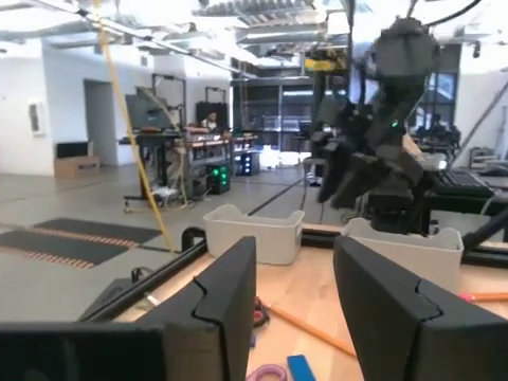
Compute the distance along the gripper's forward axis from the finger tips to the blue eraser seen at (298, 365).
a. 19.5cm b. 28.4cm c. 13.3cm
Answer:
a
to point at the blue eraser seen at (298, 365) how must the gripper move in left right and up down
a. right 2.7cm, then up 25.4cm b. left 2.7cm, then up 25.4cm c. left 2.7cm, then down 25.4cm d. right 2.7cm, then down 25.4cm
Answer:
d
